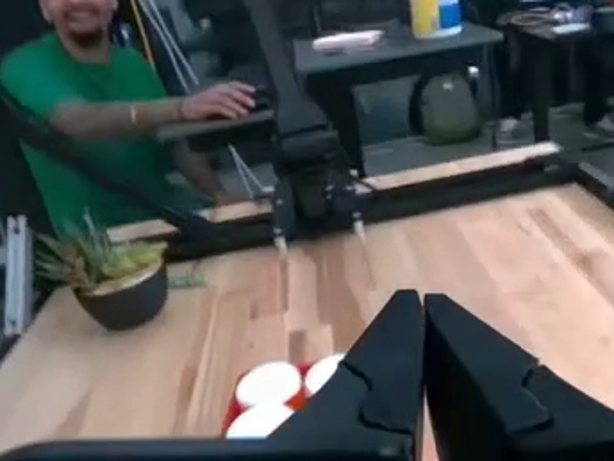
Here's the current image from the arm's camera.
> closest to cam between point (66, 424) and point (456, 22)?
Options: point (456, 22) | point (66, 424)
point (66, 424)
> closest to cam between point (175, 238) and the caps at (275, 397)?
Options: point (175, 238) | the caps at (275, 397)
the caps at (275, 397)
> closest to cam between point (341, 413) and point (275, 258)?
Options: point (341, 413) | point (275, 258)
point (341, 413)
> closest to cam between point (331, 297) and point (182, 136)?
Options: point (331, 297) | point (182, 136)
point (331, 297)
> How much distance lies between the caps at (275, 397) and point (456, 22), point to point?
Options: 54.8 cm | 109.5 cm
109.5 cm
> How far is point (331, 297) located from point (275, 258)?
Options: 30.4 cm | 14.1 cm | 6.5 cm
14.1 cm
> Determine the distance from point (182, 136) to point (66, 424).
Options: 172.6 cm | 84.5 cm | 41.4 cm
84.5 cm
